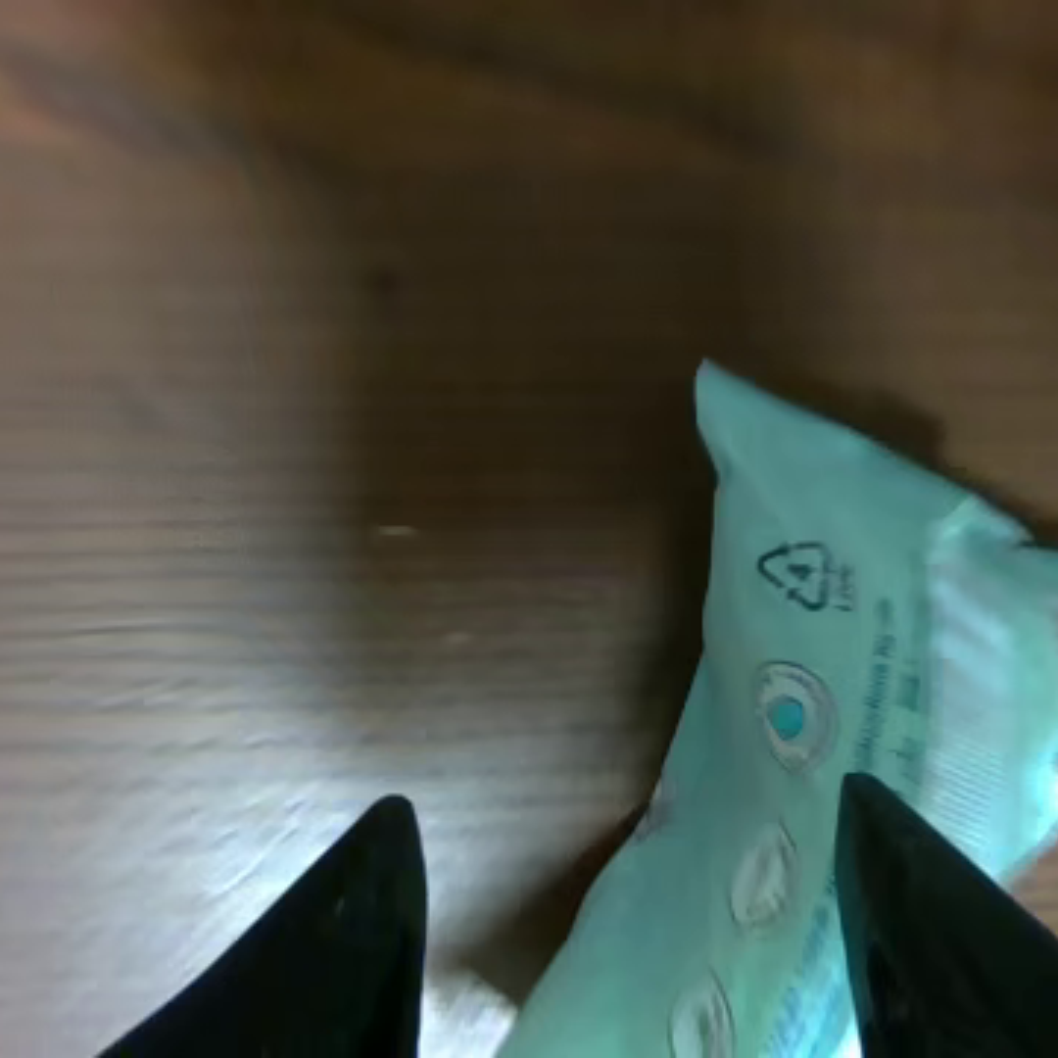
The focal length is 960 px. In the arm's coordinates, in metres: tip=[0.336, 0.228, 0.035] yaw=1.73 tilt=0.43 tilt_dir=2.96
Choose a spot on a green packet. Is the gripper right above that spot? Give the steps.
Green packet: at (950, 659)
Going straight down, the gripper lands at: (559, 758)
Error right in the picture ≈ 0.040 m
Error up in the picture ≈ 0.019 m
Picture right, in the arm's axes = (cos(yaw), sin(yaw)) = (cos(1.73), sin(1.73)) = (-0.159, 0.987)
Picture up, in the arm's axes = (-sin(yaw), cos(yaw)) = (-0.987, -0.159)
Move = error right × picture right + error up × picture up = 0.040 × (-0.159, 0.987) + 0.019 × (-0.987, -0.159) = (-0.025, 0.036) m
New position = tip + move = (0.336, 0.228) + (-0.025, 0.036) = (0.311, 0.264) m
Distance to move = √((-0.025)² + 0.036²) = 0.044 m
Lined up (within 0.02 m)? 0.044 ≥ 0.02, so no
